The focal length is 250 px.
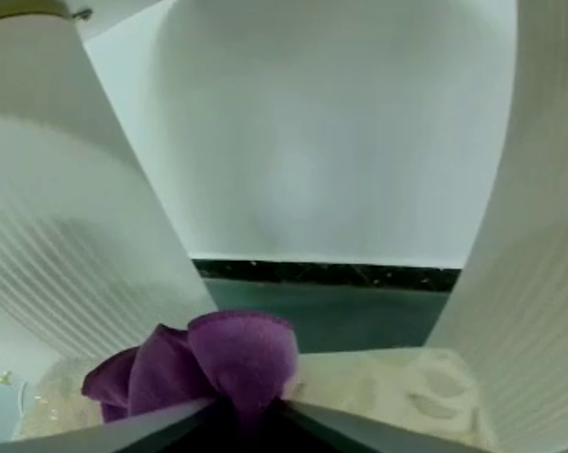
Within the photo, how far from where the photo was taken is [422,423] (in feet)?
0.302

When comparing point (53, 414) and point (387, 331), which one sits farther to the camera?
point (387, 331)

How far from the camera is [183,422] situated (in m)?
0.065

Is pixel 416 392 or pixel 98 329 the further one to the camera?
pixel 98 329

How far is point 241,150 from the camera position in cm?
53.2

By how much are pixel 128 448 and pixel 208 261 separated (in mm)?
739

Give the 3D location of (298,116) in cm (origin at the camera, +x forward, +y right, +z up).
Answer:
(47.1, 2.9, 20.7)

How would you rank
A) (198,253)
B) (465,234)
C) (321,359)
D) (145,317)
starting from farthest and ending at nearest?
(198,253) > (465,234) > (145,317) > (321,359)

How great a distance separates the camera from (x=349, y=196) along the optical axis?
0.551 meters

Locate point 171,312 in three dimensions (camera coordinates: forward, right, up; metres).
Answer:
(0.348, -0.174, -0.132)

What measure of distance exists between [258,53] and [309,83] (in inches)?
4.06

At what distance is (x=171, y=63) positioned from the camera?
437 mm

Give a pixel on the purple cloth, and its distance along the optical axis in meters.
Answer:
(208, 369), 0.092 meters

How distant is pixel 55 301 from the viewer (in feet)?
0.638

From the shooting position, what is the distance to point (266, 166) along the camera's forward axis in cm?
54.6

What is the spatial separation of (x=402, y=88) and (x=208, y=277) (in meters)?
0.729

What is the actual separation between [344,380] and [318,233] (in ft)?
1.689

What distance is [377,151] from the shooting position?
479 millimetres
